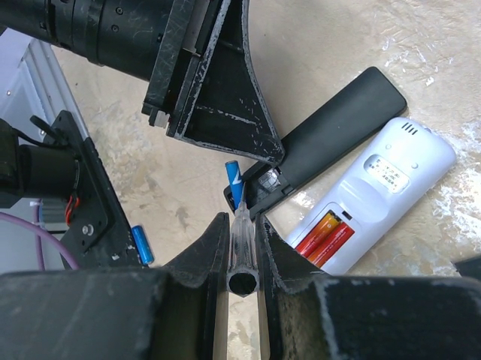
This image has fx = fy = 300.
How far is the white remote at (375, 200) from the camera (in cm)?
18.2
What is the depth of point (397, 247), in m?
0.190
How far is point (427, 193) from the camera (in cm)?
18.3
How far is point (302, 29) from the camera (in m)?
0.238
